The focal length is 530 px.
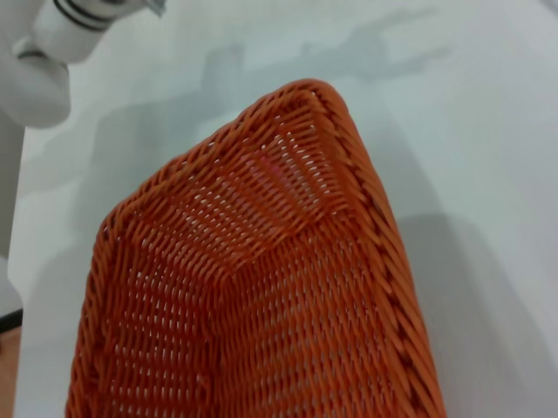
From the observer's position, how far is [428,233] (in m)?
0.402

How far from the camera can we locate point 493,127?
1.436 feet

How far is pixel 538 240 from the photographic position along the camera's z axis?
0.372m

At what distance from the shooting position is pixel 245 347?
0.402 metres

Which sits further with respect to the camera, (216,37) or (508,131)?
(216,37)

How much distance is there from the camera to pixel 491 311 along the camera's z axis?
35.5 cm

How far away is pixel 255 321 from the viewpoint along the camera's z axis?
1.350 feet

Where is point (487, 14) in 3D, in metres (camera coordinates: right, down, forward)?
(0.195, -0.189, 0.514)

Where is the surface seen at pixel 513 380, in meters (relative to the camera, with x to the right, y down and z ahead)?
(0.141, 0.105, 0.328)

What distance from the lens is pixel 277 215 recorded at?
0.436 meters

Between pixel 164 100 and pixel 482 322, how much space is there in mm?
410

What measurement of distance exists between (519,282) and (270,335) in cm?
17.9

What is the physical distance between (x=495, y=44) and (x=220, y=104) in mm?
274

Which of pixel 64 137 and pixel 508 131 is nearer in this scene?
pixel 508 131

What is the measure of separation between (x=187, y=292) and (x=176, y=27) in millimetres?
391

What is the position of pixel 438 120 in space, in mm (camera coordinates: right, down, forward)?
(133, -78, 459)

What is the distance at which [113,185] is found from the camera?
541 millimetres

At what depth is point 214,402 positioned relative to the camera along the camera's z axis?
38.8cm

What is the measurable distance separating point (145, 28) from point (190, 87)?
162 mm

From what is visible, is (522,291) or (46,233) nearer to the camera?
(522,291)

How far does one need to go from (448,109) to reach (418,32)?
111mm
